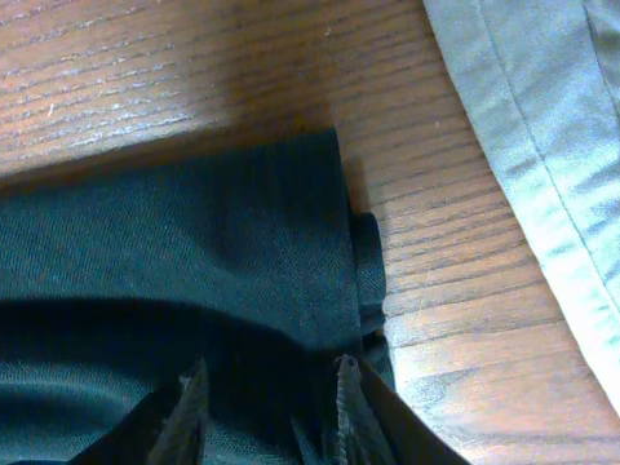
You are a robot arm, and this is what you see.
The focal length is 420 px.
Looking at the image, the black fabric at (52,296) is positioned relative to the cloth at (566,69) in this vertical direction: down.
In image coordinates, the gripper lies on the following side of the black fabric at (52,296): right.
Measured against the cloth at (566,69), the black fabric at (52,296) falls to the left in the image.
